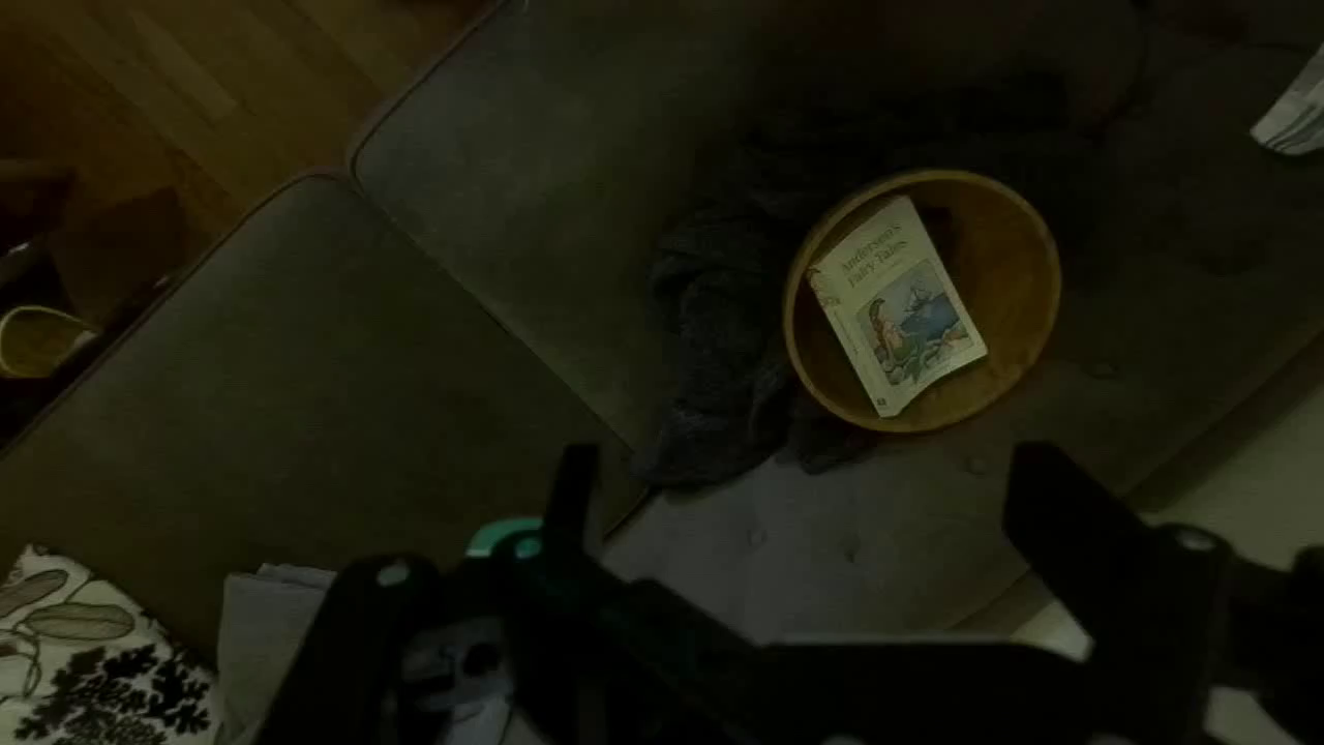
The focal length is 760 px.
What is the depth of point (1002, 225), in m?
0.785
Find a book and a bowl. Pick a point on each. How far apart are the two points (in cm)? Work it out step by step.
Book: at (901, 309), depth ≈ 80.2 cm
Bowl: at (1007, 300), depth ≈ 81.7 cm
Difference across the image ≈ 12.0 cm
Depth difference = 81.7 - 80.2 = 1.5 cm
Total distance = sqrt(difference across the image^2 + depth difference^2) = sqrt(12.0^2 + 1.5^2) = 12.1 cm
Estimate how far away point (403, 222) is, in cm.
84.0
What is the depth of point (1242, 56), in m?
0.792
